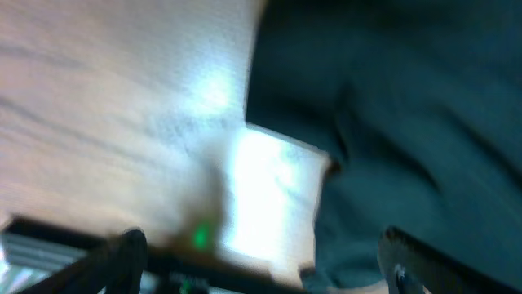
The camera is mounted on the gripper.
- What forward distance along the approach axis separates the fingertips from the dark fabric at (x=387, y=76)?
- Around 4.9 inches
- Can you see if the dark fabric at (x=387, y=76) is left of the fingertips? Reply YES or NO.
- NO
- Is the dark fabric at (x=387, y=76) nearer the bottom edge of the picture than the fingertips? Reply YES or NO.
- NO
